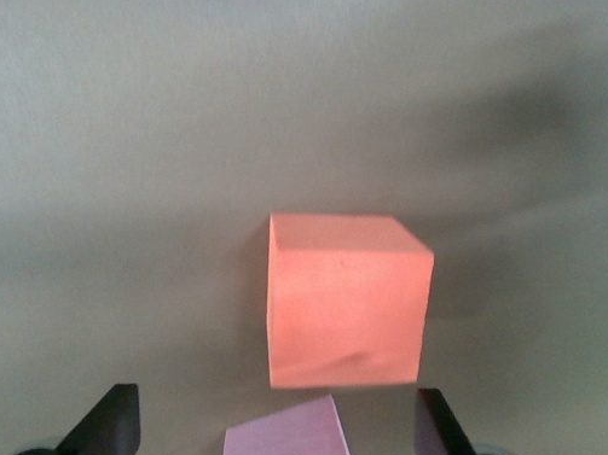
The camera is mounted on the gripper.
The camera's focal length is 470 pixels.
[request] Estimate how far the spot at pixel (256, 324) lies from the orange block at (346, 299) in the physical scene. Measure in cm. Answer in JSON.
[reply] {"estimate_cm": 7.7}
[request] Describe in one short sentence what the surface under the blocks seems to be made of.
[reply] It seems to be made of brushed metal.
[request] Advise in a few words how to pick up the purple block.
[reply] Grip opposite sides gently.
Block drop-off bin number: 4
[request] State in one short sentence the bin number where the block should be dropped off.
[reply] The block should go in bin number 4.
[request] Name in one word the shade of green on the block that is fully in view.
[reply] Orange.
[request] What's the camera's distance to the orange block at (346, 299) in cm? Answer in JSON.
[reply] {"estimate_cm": 18.2}
